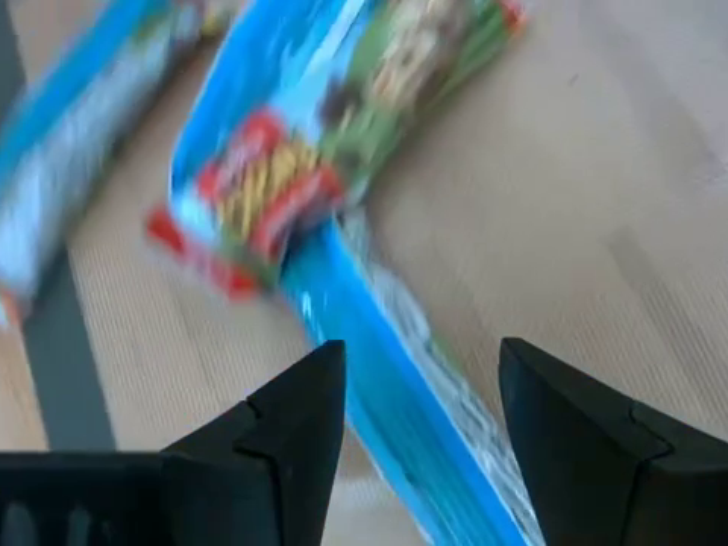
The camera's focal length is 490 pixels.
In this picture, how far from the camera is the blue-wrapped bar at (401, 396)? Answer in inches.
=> About 5.5 in.
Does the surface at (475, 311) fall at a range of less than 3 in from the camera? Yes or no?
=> No.
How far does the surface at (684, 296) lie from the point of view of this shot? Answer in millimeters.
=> About 149 mm.
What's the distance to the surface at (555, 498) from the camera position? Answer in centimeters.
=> About 7.8 cm.
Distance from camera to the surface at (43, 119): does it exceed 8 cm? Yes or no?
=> Yes.
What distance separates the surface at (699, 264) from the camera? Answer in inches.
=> About 5.9 in.
